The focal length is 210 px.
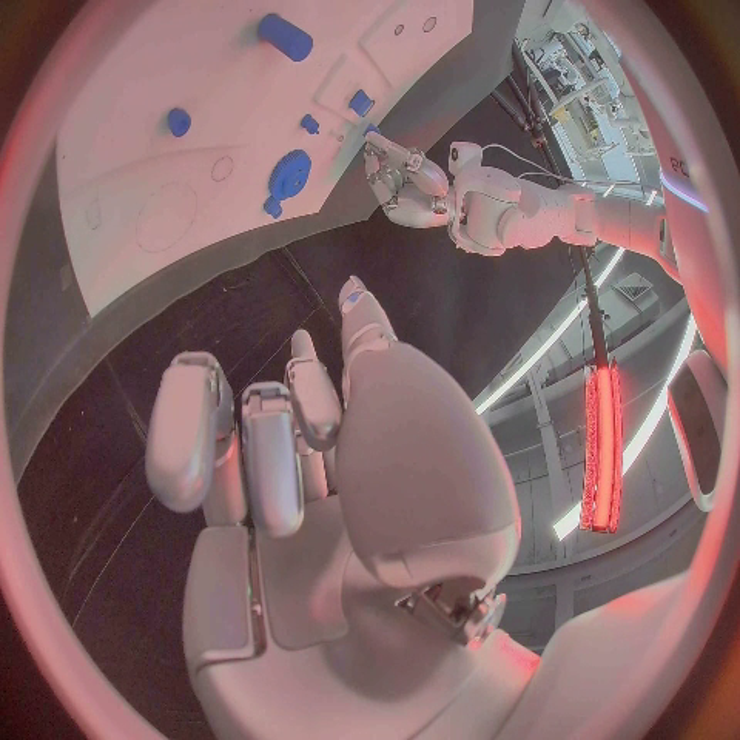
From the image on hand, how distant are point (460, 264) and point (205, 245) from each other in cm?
108.5

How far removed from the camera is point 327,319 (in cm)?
110.3

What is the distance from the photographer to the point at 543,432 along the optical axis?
1.825 meters

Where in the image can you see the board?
(139,171)

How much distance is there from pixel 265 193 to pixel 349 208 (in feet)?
1.151

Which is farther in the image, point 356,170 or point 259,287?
point 259,287

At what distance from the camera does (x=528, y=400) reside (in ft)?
8.168

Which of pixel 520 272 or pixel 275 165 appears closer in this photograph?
pixel 275 165

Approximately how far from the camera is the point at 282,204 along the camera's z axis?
0.264 metres

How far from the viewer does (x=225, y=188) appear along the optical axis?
153 millimetres

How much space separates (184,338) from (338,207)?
23.47 inches

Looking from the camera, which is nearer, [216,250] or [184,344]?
[216,250]

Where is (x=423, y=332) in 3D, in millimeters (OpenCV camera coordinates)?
(335, -168, 1125)

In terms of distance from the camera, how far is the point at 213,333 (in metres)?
0.625

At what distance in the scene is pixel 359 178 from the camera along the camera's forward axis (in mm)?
389

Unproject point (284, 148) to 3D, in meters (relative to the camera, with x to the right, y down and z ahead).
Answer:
(-0.088, -0.199, 0.173)

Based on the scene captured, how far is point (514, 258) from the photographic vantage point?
911 millimetres

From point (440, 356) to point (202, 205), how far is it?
3.920ft
